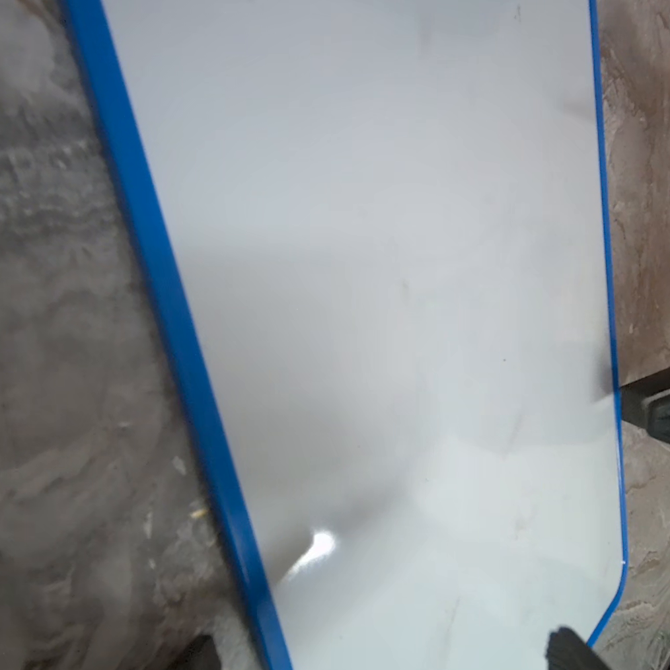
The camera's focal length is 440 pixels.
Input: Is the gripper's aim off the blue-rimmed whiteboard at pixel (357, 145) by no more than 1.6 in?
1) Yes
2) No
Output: 2) No
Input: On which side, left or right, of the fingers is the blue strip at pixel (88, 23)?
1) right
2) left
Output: 2) left
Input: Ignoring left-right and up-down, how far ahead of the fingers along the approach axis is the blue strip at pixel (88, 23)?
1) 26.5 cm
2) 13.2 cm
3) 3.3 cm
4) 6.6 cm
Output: 3) 3.3 cm
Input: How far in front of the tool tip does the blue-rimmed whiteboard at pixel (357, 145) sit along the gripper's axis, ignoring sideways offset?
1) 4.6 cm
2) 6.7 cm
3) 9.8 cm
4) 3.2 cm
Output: 2) 6.7 cm
